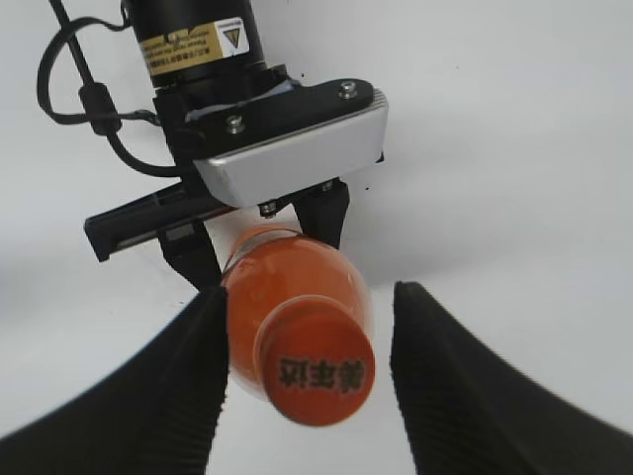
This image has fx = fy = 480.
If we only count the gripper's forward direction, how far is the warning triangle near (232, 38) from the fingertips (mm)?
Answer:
Close to 129 millimeters.
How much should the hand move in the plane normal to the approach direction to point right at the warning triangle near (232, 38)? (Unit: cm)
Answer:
Move the gripper 3.3 centimeters left and 5.8 centimeters up.
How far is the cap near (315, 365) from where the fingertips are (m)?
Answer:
The gap is 0.010 meters.
